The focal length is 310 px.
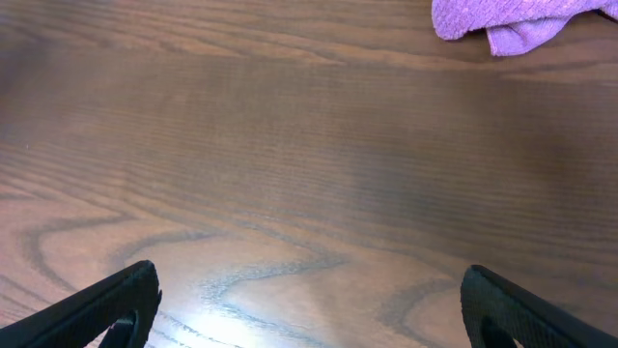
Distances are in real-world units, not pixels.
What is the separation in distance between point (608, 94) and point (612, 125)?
1.11 inches

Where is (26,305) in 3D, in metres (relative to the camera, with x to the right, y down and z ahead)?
(-0.244, 0.116, 0.271)

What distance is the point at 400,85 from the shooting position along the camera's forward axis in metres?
0.285

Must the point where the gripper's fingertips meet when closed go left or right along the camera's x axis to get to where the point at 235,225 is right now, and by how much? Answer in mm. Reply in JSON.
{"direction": "left", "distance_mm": 60}

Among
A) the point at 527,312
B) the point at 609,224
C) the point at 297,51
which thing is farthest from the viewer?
the point at 297,51

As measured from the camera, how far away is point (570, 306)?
21.4 centimetres

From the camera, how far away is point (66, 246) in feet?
0.929

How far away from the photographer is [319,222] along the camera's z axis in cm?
25.7

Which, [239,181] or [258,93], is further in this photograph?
[258,93]

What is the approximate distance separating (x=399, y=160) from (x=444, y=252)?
0.263 feet

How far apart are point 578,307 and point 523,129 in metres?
0.136

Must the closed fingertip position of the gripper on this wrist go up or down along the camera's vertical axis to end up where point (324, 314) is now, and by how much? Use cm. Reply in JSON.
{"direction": "down", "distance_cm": 7.2}

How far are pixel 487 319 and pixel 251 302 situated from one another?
0.654 ft

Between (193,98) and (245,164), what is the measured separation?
0.095 metres

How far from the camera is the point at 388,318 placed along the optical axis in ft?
0.748

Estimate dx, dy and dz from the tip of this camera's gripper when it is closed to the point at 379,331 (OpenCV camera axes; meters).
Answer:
(0.053, 0.080, 0.131)

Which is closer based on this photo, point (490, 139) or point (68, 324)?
point (68, 324)

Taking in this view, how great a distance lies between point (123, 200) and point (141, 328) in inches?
9.30

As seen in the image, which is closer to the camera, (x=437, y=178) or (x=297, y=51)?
(x=437, y=178)

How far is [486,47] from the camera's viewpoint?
0.934 feet

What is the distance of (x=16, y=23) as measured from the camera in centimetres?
38.9

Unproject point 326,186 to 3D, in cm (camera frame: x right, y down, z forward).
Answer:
(1.7, 1.1, 26.6)

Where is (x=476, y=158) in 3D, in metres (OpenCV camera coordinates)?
(0.139, -0.012, 0.255)

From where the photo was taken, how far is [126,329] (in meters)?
0.085

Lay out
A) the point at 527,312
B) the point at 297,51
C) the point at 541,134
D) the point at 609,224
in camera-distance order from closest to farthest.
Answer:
the point at 527,312 → the point at 609,224 → the point at 541,134 → the point at 297,51

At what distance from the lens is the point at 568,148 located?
0.808 ft

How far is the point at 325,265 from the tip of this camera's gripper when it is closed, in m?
0.157
